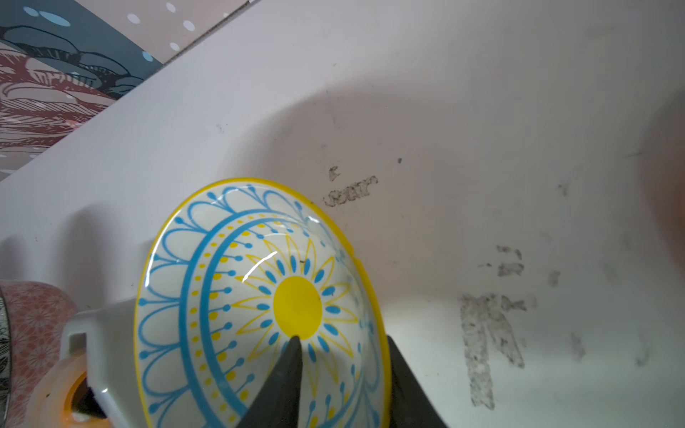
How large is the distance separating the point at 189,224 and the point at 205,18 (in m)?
0.200

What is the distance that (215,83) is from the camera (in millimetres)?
185

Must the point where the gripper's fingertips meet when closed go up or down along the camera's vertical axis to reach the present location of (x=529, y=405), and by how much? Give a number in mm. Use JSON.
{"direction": "down", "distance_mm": 23}

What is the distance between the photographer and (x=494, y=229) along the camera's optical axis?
0.107 metres

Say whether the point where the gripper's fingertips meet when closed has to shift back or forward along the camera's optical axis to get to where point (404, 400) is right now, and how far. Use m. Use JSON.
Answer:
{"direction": "back", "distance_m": 0.031}

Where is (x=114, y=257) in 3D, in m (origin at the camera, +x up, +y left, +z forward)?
(-0.038, 0.205, 0.218)

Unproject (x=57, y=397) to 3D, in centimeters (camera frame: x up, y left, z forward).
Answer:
(-9.4, 15.4, 13.1)

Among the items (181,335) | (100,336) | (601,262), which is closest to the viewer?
(601,262)

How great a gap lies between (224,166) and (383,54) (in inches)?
4.99

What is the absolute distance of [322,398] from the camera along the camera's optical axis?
11.2 centimetres

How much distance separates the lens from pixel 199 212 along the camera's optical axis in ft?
0.347

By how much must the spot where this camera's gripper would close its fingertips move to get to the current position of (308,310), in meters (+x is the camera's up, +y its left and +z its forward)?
(0.002, 0.018, 0.033)

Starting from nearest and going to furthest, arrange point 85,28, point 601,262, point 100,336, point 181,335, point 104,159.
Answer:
point 601,262, point 181,335, point 100,336, point 85,28, point 104,159

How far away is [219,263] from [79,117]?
0.338m

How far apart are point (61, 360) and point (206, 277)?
4.66 inches

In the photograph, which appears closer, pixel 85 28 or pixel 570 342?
pixel 570 342

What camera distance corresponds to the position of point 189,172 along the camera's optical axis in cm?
18.9

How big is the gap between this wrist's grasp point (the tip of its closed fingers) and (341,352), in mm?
23

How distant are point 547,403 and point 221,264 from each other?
6.07 inches

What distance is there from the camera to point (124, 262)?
0.211 metres

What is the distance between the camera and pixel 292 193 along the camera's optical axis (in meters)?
0.080

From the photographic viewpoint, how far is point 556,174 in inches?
3.93

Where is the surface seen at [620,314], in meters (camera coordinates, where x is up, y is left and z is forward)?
(-0.036, -0.104, 0.089)

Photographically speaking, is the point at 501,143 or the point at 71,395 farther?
the point at 71,395

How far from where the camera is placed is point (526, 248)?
0.335 feet

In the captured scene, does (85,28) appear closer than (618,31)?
No

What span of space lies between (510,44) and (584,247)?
0.288 ft
